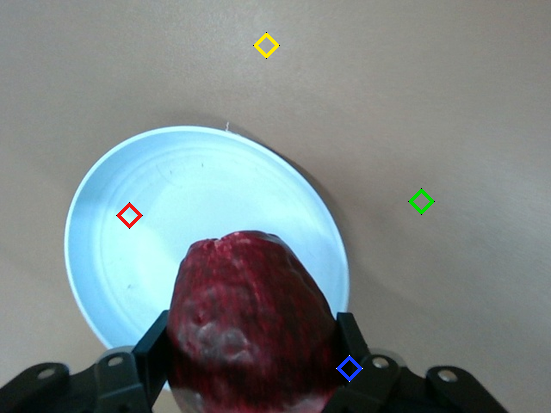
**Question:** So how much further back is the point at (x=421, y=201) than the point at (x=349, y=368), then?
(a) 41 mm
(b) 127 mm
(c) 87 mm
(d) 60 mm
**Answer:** (c)

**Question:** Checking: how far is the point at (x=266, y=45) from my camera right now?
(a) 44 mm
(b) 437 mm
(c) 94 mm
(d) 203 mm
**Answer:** (d)

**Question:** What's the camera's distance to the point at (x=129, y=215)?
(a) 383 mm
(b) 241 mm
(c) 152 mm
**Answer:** (b)

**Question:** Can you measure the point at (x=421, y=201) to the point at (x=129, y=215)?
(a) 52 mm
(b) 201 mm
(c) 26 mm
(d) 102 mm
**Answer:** (b)

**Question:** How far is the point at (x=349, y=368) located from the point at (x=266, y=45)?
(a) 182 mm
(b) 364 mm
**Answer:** (a)

